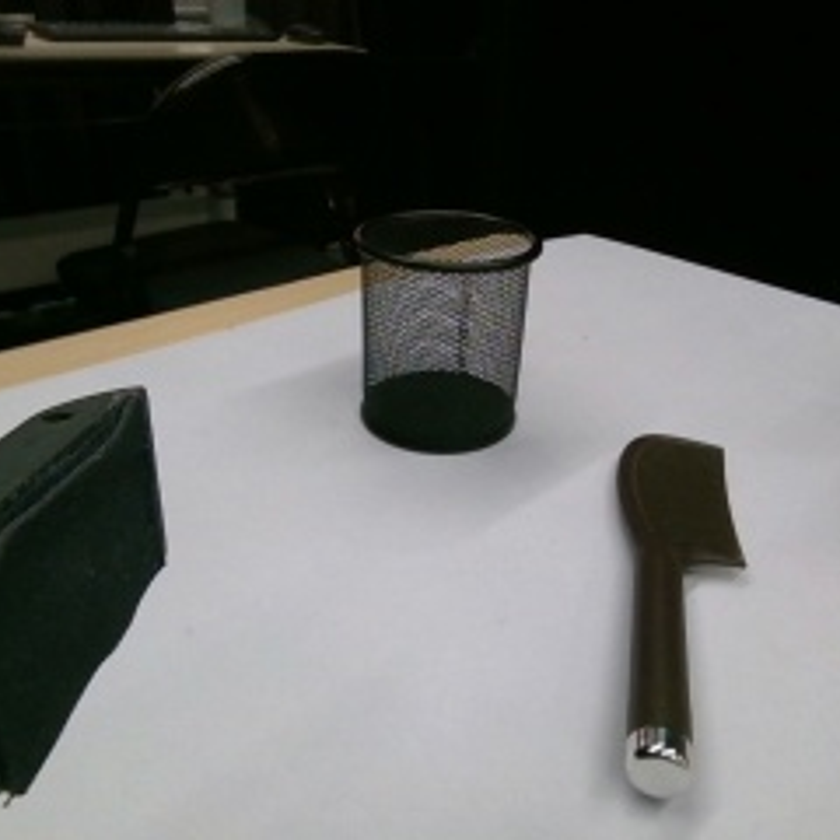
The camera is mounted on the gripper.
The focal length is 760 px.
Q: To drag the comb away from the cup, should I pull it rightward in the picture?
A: Yes
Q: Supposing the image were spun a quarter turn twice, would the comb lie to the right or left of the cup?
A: Left
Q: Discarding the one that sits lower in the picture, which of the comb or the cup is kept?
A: The cup
